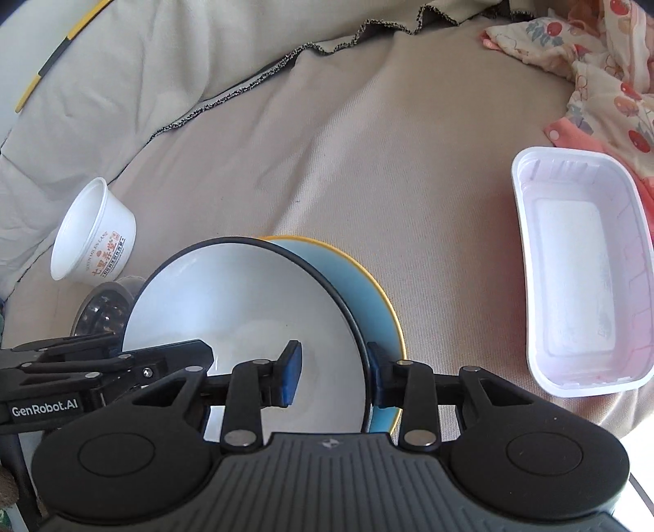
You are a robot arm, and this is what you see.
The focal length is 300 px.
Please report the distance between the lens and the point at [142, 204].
~36.5 centimetres
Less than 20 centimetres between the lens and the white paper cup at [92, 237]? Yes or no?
no
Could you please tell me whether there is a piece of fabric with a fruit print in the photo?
Yes, there is a fabric with a fruit print in the top right corner.
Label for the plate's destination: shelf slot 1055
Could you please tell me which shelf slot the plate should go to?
Shelf slot 1055
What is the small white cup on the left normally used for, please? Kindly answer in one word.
Drinking
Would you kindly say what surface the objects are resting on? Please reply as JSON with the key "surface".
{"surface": "beige fabric"}
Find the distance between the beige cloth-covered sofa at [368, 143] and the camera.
~26.3 centimetres
